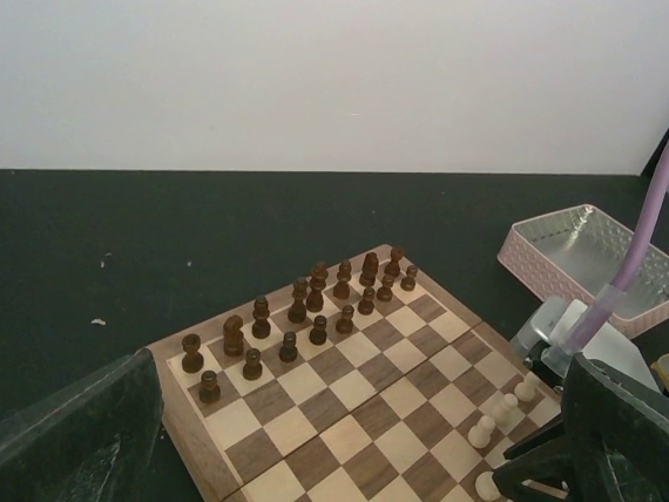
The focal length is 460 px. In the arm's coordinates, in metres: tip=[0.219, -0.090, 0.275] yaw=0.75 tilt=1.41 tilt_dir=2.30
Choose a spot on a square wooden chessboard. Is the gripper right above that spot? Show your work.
Square wooden chessboard: at (367, 419)
Spot straight below the gripper: below the picture
Offset right in the picture: about 0.045 m
Offset up in the picture: about 0.145 m
Picture right, in the arm's axes = (cos(yaw), sin(yaw)) = (cos(0.75), sin(0.75)) = (0.732, 0.682)
Picture up, in the arm's axes = (-sin(yaw), cos(yaw)) = (-0.682, 0.732)
Move = offset right * picture right + offset up * picture up = 0.045 * (0.732, 0.682) + 0.145 * (-0.682, 0.732) = (-0.066, 0.137) m
Target = tip + move = (0.219, -0.090) + (-0.066, 0.137) = (0.153, 0.047) m
Length of the move = sqrt((-0.066)^2 + 0.137^2) = 0.152 m
Lined up (within 0.02 m)? 0.152 >= 0.02, so no
